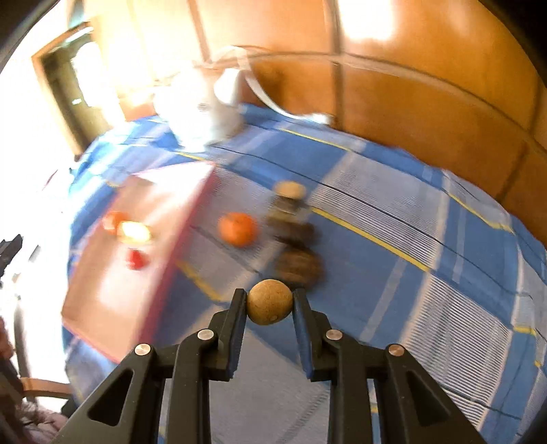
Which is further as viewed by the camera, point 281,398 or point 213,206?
point 213,206

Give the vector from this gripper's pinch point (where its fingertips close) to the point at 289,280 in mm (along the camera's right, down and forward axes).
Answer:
(18, 2, 61)

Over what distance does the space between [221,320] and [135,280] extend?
20.6cm

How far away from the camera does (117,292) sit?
0.727ft

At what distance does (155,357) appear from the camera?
65mm

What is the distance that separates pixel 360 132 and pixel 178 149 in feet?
1.34

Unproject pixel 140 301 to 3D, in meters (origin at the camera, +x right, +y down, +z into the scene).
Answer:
(-0.155, 0.075, 0.210)

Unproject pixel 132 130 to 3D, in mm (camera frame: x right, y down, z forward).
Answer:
(-589, -468, 676)

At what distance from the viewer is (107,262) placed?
25.7 cm

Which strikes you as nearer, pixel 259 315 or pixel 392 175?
pixel 259 315

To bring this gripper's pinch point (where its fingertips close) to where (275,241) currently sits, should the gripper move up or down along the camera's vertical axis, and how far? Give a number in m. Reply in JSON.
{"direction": "up", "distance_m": 0.033}

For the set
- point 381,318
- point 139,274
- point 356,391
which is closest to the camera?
point 356,391

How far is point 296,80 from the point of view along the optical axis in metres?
0.36

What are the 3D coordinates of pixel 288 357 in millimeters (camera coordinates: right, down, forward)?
(17, 106, 166)

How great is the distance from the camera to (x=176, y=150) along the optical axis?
42.8 cm

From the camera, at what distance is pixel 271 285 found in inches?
4.46

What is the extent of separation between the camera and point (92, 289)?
0.754 ft

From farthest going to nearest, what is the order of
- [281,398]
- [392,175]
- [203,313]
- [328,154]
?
[328,154] → [392,175] → [203,313] → [281,398]

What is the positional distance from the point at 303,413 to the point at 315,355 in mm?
122

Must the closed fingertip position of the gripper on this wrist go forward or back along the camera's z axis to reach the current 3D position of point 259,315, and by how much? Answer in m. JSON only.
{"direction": "back", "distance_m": 0.022}

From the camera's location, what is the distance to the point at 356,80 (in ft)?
0.94

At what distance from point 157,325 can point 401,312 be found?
0.838 feet

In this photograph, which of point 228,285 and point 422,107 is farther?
point 422,107

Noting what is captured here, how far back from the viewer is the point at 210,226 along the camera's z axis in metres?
0.27

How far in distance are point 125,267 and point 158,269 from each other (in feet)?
0.32

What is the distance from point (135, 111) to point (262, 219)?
1.27 m

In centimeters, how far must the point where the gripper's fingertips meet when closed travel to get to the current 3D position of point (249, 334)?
7.8
